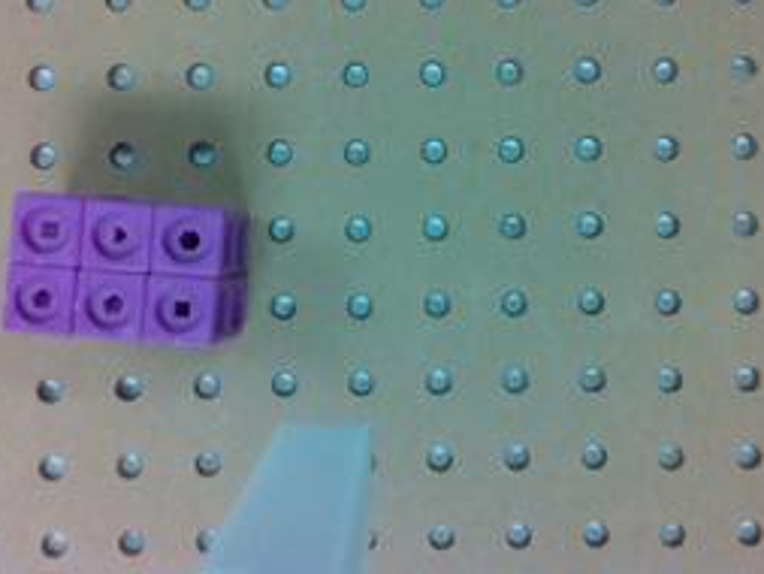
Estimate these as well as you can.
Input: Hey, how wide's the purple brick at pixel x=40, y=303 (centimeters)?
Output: Around 1.8 cm.
